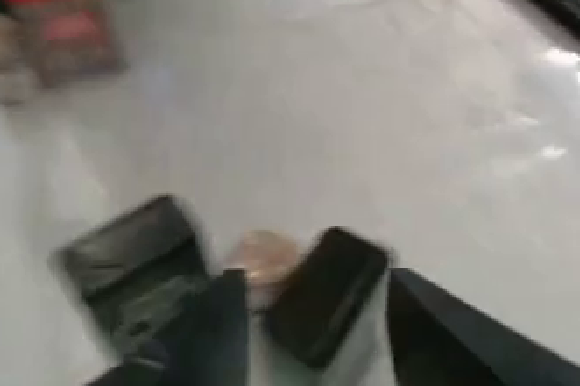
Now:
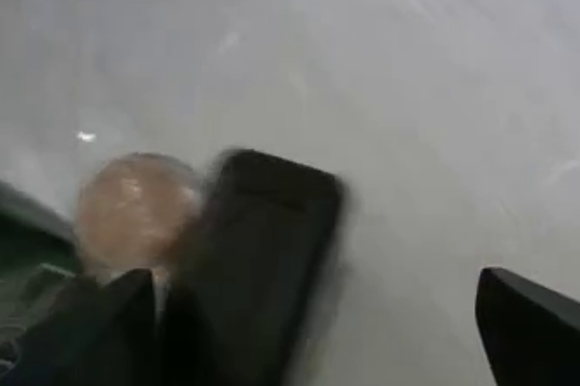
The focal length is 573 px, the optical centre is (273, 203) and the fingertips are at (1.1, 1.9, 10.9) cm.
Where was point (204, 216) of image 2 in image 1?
[301, 266]
